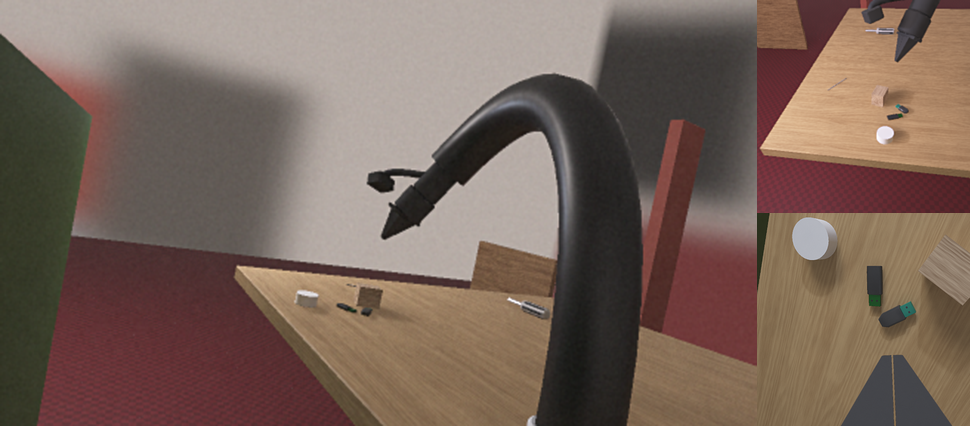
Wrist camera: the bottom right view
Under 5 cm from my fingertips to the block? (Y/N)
N
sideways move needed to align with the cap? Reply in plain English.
About 6.7 cm to the left.
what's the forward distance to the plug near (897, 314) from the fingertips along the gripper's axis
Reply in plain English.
Approximately 10.3 cm.
